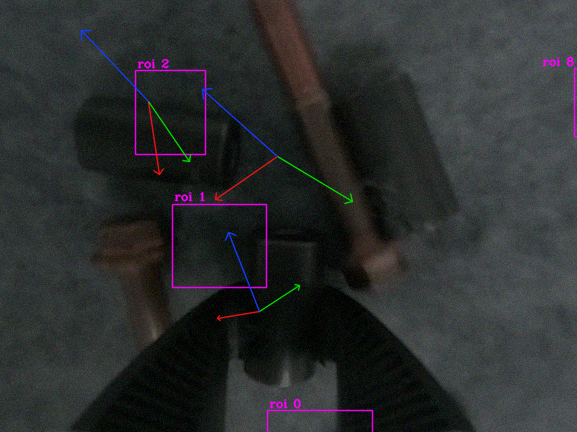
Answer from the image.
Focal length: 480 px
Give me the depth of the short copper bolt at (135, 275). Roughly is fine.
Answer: approximately 12 cm
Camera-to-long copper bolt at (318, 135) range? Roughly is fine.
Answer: approximately 11 cm
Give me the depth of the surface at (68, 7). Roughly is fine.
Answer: approximately 12 cm
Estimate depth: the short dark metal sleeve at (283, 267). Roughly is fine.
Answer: approximately 11 cm
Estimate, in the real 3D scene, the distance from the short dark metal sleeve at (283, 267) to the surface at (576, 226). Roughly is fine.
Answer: approximately 7 cm
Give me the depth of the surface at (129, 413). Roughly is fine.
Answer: approximately 8 cm
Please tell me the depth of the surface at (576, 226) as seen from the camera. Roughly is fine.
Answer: approximately 11 cm
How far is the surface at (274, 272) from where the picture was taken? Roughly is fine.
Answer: approximately 11 cm
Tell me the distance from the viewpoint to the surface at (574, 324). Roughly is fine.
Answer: approximately 12 cm
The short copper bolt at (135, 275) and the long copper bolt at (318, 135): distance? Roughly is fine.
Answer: approximately 5 cm
